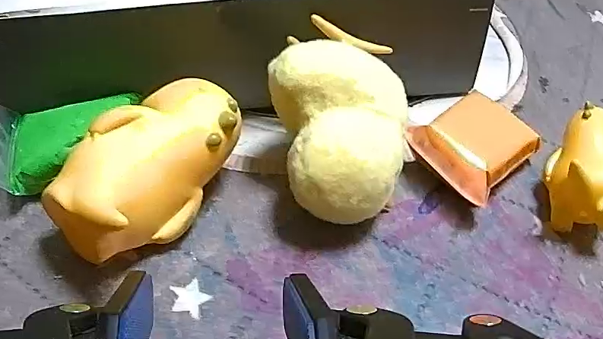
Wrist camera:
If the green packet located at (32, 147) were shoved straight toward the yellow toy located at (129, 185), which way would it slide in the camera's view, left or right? right
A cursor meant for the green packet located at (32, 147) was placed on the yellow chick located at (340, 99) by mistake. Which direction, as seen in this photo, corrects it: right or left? left
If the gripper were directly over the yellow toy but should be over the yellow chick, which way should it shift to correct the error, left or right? right
